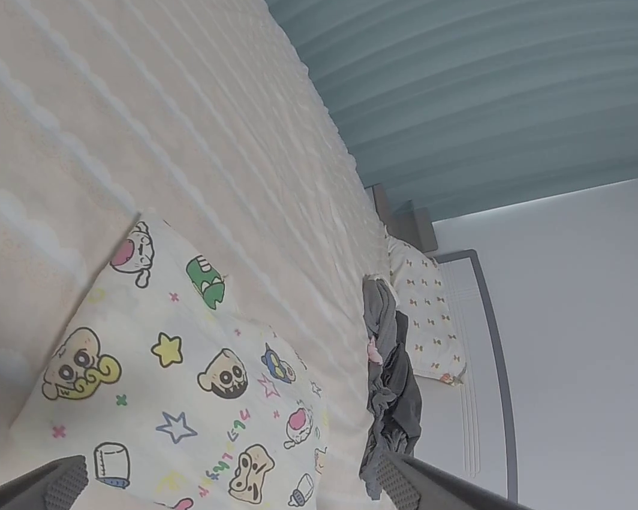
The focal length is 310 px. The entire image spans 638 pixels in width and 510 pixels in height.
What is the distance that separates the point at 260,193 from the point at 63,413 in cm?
38.8

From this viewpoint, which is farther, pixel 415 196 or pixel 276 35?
pixel 415 196

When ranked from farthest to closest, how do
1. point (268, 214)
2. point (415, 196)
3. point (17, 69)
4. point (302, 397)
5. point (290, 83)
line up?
point (415, 196) → point (290, 83) → point (268, 214) → point (302, 397) → point (17, 69)

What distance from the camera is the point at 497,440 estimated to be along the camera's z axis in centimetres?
110.3

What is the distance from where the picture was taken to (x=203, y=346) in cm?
19.7

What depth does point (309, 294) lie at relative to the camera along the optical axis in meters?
0.52

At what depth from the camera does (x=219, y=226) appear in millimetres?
336

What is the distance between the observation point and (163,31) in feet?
1.11

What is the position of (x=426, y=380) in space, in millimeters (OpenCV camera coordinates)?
(519, 555, 1379)

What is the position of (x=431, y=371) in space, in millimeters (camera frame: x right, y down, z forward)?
(494, 469, 1274)

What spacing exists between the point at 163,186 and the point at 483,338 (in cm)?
154.9

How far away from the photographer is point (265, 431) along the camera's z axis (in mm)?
224

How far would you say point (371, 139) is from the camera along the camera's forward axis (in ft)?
5.30

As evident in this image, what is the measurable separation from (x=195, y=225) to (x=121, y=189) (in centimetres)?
8.9

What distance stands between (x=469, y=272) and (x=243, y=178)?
1.59 meters

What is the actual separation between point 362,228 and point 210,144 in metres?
0.81

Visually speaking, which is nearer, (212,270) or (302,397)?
(212,270)

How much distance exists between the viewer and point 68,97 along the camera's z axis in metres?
0.19

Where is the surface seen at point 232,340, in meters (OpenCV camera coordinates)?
(-0.067, 0.067, 0.233)

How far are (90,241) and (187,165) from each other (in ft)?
0.52

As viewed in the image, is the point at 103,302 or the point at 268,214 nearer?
the point at 103,302

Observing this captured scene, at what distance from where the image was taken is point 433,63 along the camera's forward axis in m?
1.31

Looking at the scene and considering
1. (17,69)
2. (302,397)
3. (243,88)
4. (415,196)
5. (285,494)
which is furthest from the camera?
(415,196)
